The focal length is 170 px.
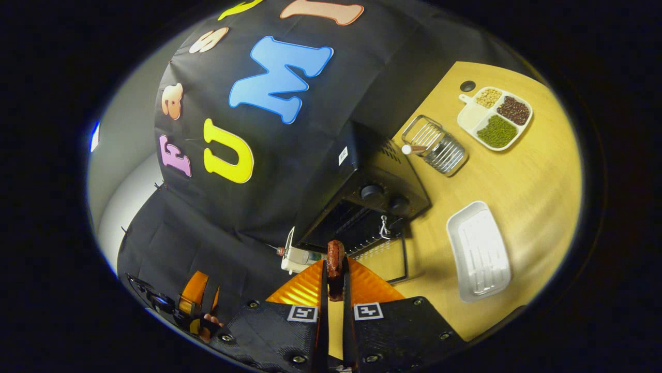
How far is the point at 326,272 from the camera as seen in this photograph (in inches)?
4.22

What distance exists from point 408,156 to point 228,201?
90.5cm

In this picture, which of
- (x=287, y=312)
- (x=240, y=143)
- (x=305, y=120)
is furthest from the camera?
(x=240, y=143)

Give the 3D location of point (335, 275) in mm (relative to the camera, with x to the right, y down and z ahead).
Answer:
(3, 69, 102)

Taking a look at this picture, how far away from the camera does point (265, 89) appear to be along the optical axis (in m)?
0.417

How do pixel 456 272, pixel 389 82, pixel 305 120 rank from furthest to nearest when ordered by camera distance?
pixel 305 120, pixel 389 82, pixel 456 272

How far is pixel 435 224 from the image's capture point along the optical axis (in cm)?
26.8

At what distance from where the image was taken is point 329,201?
29.6 cm

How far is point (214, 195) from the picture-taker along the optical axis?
0.779 m

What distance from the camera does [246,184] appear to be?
0.707m

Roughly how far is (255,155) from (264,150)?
51 millimetres

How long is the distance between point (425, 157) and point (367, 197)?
0.133m

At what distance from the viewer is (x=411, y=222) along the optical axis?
33.0cm

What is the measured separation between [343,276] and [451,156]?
28.8 cm

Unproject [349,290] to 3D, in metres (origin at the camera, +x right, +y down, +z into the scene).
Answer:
(0.010, 0.068, 0.081)

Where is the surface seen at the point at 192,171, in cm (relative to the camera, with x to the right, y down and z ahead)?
(-79.3, -12.1, 68.2)

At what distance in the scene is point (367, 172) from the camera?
9.44 inches

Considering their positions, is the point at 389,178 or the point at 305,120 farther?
the point at 305,120

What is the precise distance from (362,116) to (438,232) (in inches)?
16.67

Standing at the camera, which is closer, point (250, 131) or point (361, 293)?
point (361, 293)

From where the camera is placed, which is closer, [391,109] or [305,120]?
[391,109]

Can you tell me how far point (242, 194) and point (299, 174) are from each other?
0.356 m

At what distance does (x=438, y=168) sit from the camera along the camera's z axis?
265mm
